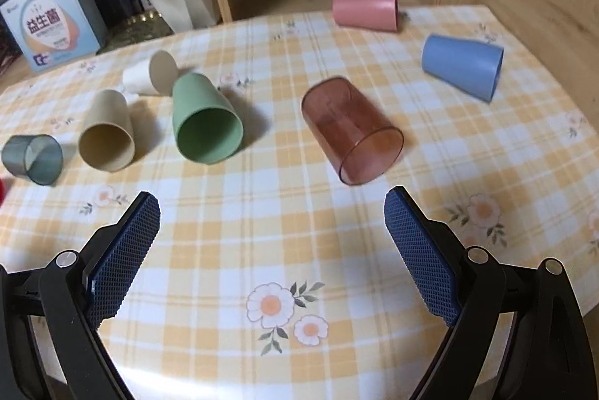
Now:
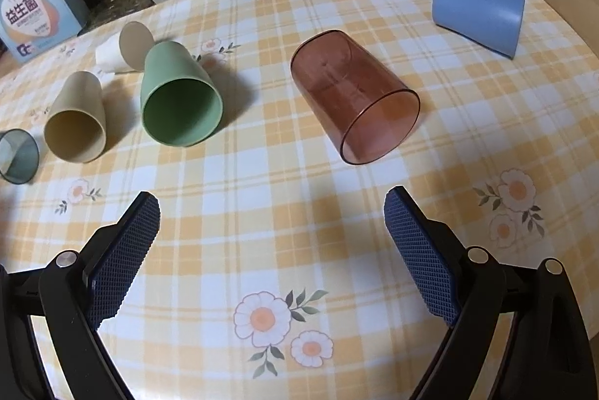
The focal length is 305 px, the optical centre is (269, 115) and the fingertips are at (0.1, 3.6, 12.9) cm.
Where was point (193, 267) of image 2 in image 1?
[213, 263]
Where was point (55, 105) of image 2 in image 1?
[89, 118]
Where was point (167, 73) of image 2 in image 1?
[198, 102]
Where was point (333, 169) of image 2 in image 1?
[331, 188]
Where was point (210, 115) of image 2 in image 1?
[231, 139]
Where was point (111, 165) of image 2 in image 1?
[137, 176]
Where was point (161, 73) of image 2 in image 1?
[192, 101]
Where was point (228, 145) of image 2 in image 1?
[245, 165]
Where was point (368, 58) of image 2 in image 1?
[364, 100]
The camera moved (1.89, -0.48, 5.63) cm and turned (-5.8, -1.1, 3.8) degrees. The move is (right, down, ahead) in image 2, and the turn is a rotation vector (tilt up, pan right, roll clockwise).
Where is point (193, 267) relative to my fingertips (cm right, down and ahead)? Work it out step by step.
Same point in image 1: (213, 263)
Lens distortion: significant, but it mostly cancels in the depth
Without the rotation = (213, 263) rotated by (5.8, 1.1, -3.8) degrees = (230, 229)
Shift in y = 229 - 267 = -38 px
Pixels from centre = 229 - 115 = 114 px
Depth = (focal length * move down - pixels from centre * move ahead) / shift = (305 * (-0.48) - 114 * 5.63) / (-38) = (-146.4 - 641.82) / (-38) = -788.22 / (-38) = 20.7 cm
Right of the camera: about -5.8 cm
Down from the camera: about 11.7 cm
From the fingertips = (right, down, depth) - fingertips = (-5.8, 11.7, 20.7) - (0.1, 3.6, 12.9) = (-5.9, 8.1, 7.8) cm
If I closed now, would that point be between the fingertips? no
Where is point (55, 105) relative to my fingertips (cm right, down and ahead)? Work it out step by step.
Same point in image 1: (89, 118)
Lens distortion: too large to triangulate
Depth: about 26.0 cm
Right of the camera: about -22.4 cm
Down from the camera: about -1.0 cm
From the fingertips = (right, down, depth) - fingertips = (-22.4, -1.0, 26.0) - (0.1, 3.6, 12.9) = (-22.5, -4.6, 13.1) cm
If I closed now, would that point be between the fingertips? no
